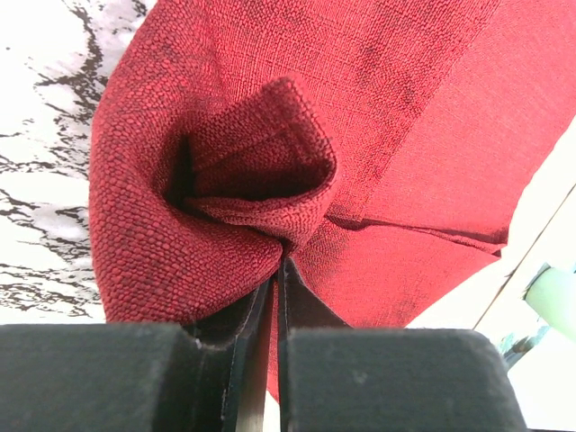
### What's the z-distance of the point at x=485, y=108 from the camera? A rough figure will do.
~7 inches

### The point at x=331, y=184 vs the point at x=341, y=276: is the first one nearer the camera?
yes

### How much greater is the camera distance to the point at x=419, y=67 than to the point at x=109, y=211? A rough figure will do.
~3 inches

